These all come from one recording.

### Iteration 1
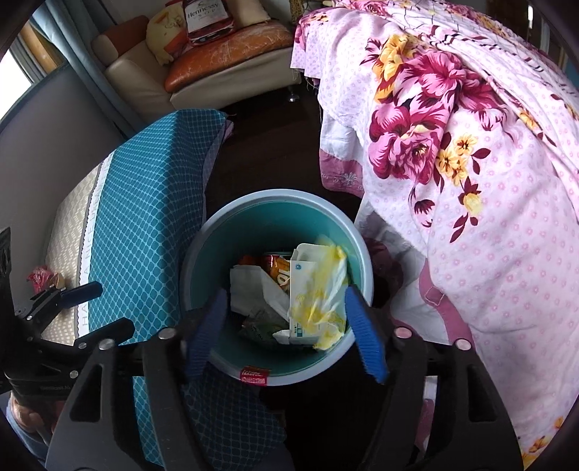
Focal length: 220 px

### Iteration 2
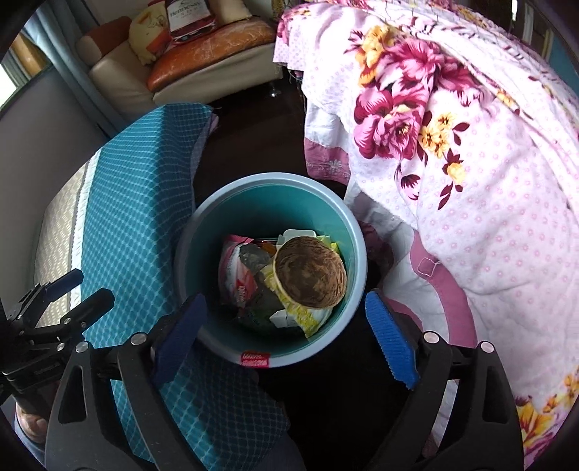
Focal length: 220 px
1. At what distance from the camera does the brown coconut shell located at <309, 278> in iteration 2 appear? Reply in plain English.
Roughly 0.306 metres.
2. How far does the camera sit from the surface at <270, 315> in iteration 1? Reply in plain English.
Somewhere near 0.295 metres.
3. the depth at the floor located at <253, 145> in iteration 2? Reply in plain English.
I'd estimate 0.987 metres.
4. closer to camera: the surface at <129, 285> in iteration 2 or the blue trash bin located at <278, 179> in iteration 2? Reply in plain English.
The closer one is the surface at <129, 285> in iteration 2.
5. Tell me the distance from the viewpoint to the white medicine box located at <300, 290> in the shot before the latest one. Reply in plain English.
Its depth is about 0.294 metres.
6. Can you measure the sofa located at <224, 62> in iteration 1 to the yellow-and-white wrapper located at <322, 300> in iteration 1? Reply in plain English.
The distance is about 1.022 metres.
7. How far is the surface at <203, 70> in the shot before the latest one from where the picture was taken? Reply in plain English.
I'd estimate 0.755 metres.
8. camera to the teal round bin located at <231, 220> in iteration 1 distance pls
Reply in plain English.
The depth is 0.303 metres.
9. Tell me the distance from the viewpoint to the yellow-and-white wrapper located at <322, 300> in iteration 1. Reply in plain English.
Roughly 0.281 metres from the viewpoint.
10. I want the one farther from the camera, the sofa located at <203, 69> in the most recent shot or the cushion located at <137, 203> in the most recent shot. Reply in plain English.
The sofa, by depth.
